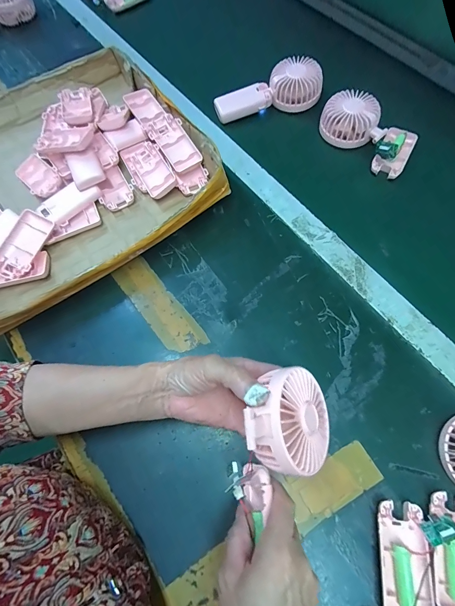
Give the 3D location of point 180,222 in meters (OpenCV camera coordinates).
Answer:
(-0.064, -0.108, 0.427)

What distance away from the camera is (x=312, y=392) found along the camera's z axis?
287 mm

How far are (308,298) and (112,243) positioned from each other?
0.287 meters

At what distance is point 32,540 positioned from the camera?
210 mm

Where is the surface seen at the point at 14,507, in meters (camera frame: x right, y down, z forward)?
(-0.143, 0.138, 0.213)

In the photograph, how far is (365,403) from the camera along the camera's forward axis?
14.39 inches

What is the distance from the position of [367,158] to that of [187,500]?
541mm

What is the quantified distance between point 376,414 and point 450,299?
7.72 inches

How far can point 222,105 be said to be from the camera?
1.780 feet

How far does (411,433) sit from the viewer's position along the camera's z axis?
1.160 feet

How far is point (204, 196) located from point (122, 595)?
0.404m

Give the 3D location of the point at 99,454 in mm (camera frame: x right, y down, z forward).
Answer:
(-143, 170, 355)

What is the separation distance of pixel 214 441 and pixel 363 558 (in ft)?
0.595

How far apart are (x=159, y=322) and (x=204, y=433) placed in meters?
0.147

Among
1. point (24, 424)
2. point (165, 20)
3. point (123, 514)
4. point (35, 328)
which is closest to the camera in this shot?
point (24, 424)

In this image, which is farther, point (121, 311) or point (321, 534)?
point (121, 311)

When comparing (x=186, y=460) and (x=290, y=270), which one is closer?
(x=186, y=460)

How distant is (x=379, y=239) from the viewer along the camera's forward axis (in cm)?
46.0

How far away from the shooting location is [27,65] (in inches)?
25.75

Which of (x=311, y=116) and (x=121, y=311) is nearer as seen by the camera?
(x=121, y=311)

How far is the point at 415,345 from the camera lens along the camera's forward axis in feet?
1.257

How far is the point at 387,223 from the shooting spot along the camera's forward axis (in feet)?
1.522

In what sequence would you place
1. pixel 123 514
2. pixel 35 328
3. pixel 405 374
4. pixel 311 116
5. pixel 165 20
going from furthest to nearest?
pixel 165 20, pixel 311 116, pixel 35 328, pixel 405 374, pixel 123 514
